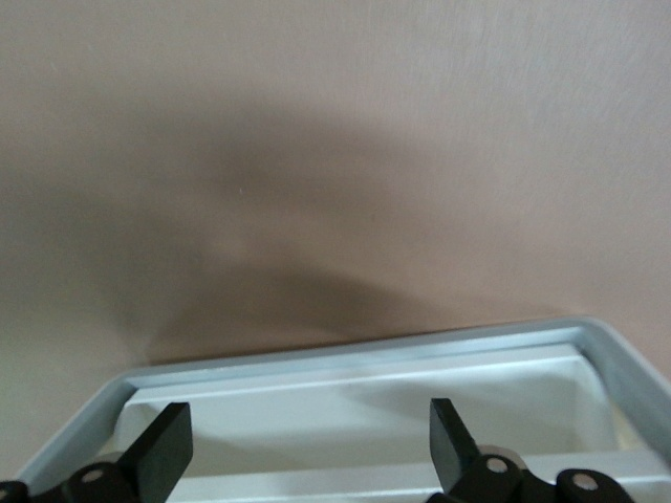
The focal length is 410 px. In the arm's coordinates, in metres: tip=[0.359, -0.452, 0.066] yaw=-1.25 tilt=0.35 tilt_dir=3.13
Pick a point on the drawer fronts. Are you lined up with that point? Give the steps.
Drawer fronts: at (356, 398)
Going straight down, the gripper lands at: (334, 316)
Error right in the picture ≈ 0.015 m
Error up in the picture ≈ -0.031 m
Picture right, in the arm's axes = (cos(yaw), sin(yaw)) = (cos(-1.25), sin(-1.25)) = (0.315, -0.949)
Picture up, in the arm's axes = (-sin(yaw), cos(yaw)) = (0.949, 0.315)
Move = error right × picture right + error up × picture up = 0.015 × (0.315, -0.949) + (-0.031) × (0.949, 0.315) = (-0.025, -0.024) m
New position = tip + move = (0.359, -0.452) + (-0.025, -0.024) = (0.334, -0.476) m
Distance to move = √((-0.025)² + (-0.024)²) = 0.035 m
Lined up (within 0.02 m)? 0.035 ≥ 0.02, so no
